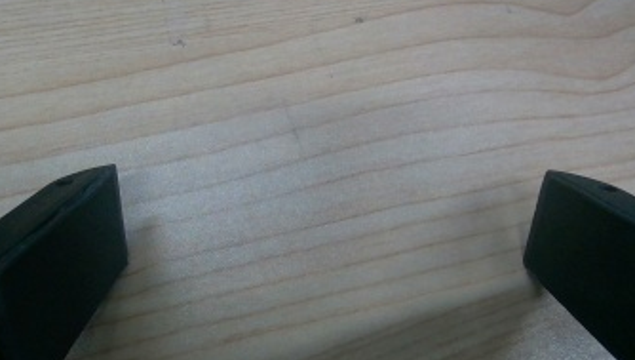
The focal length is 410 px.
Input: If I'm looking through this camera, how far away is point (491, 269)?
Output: 103 mm
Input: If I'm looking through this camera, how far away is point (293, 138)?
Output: 112 mm
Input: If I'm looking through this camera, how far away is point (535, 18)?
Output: 136 mm
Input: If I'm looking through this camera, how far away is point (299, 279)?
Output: 98 mm
